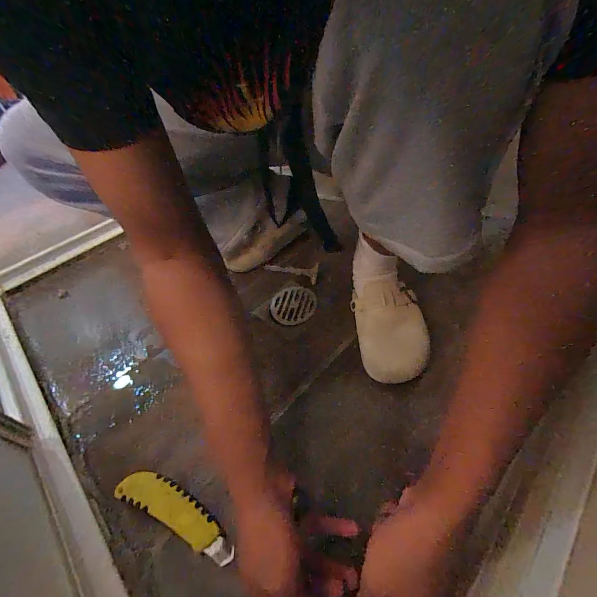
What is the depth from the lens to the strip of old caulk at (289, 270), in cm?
59.8
